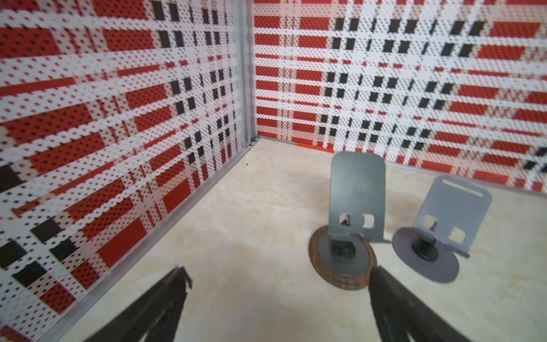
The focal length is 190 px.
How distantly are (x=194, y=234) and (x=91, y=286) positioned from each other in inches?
6.19

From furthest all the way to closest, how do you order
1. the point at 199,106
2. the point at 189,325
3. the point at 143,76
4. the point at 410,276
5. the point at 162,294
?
the point at 199,106 > the point at 143,76 > the point at 410,276 > the point at 189,325 > the point at 162,294

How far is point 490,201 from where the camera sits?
0.749ft

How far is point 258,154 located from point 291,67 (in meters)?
0.226

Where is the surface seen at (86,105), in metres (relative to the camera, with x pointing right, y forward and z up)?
(-0.228, 0.230, 0.071)

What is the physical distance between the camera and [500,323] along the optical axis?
0.219 m

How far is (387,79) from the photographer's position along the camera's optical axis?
1.475ft

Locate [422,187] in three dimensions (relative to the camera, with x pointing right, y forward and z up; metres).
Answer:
(0.312, 0.413, -0.038)

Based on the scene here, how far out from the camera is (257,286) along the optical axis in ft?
0.793

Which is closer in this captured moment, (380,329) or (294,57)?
(380,329)

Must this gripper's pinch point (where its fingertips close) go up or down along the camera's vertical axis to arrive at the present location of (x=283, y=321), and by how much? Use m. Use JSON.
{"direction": "down", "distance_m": 0.108}

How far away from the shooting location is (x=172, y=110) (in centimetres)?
34.7

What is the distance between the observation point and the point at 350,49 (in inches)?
17.38

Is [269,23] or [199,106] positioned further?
[269,23]

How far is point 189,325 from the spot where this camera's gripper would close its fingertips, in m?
0.182

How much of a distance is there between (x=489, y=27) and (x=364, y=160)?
0.388 m

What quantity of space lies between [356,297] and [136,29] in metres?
0.436

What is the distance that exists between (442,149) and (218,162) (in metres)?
0.582

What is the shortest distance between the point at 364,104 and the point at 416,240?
0.323m

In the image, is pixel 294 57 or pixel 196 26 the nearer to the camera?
pixel 196 26

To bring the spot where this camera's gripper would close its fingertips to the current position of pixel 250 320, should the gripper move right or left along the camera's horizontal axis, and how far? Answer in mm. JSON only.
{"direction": "left", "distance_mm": 29}

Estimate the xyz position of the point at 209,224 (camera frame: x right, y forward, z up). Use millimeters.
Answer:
(-111, 316, -85)

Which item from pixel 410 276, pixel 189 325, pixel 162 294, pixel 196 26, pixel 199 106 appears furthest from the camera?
pixel 199 106

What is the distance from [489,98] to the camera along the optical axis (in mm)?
408

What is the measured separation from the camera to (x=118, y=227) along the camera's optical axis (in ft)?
0.978

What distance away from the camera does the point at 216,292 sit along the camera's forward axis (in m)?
0.234

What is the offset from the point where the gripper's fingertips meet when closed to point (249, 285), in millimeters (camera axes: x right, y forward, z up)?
(-34, 148, -87)
